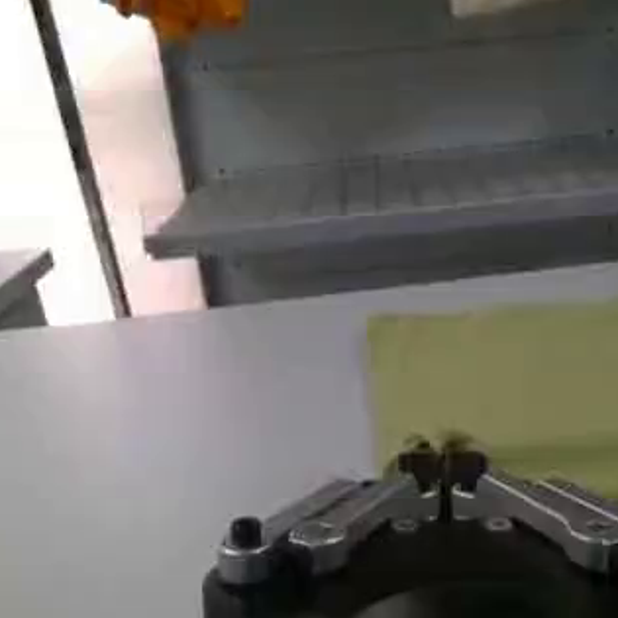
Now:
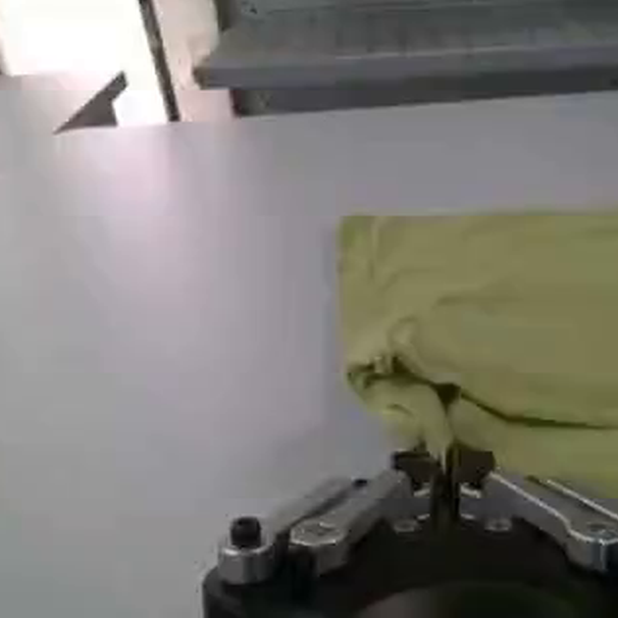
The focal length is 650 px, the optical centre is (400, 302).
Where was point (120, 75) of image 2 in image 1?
[45, 253]
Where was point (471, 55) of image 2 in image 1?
[456, 210]
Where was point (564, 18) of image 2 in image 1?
[552, 166]
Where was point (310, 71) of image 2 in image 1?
[277, 235]
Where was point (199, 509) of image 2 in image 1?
out of view
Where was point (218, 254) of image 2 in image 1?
[55, 578]
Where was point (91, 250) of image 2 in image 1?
out of view
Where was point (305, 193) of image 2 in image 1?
[220, 441]
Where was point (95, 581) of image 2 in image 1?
out of view
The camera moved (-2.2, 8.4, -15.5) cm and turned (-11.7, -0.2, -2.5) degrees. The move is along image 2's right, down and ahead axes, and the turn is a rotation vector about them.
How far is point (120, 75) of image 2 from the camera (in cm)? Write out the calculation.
Match in image 1: (45, 253)
Lens distortion: small
With the camera's turn undone = (45, 253) rotated by (11.7, 0.2, 2.5) degrees = (39, 99)
Parallax in x = 39 - 120 = -81 px
Pixels from centre = 39 - 400 = -361 px
Depth = (focal length × move right - pixels from centre × move ahead) / parallax = (650 × (-2.2) - (-361) × (-15.5)) / (-81) = (-1430 - 5595.5) / (-81) = -7025.5 / (-81) = 86.7 cm
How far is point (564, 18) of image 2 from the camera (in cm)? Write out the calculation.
Match in image 1: (552, 166)
Lens distortion: small
With the camera's turn undone = (552, 166) rotated by (11.7, 0.2, 2.5) degrees = (574, 27)
Parallax in x = 574 - 564 = 10 px
Pixels from centre = 574 - 400 = 174 px
Depth = (focal length × move right - pixels from centre × move ahead) / parallax = (650 × (-2.2) - 174 × (-15.5)) / 10 = (-1430 - (-2697)) / 10 = 1267 / 10 = 126.7 cm
